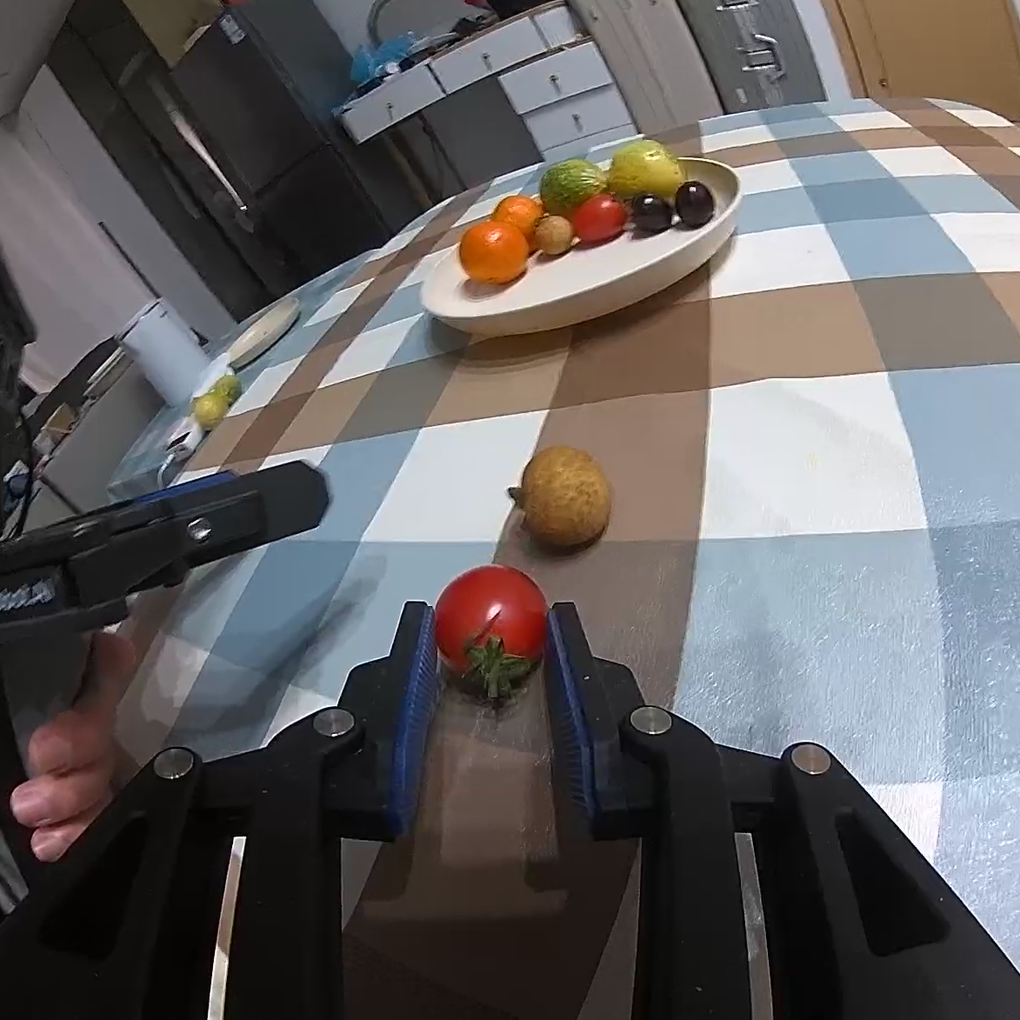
Question: Which is further off, the red tomato at pixel (x=489, y=613) or the brown fruit at pixel (x=566, y=496)?
A) the red tomato
B) the brown fruit
Answer: B

Question: Is the breadth of the brown fruit at pixel (x=566, y=496) smaller than 4.6cm?
A) No
B) Yes
Answer: B

Question: Determine the physical width of the red tomato at pixel (x=489, y=613).
A) 6cm
B) 23cm
C) 3cm
D) 11cm
Answer: C

Question: Tell me the distance from the viewpoint to the cream plate at pixel (x=615, y=280).
A) 20cm
B) 11cm
Answer: A

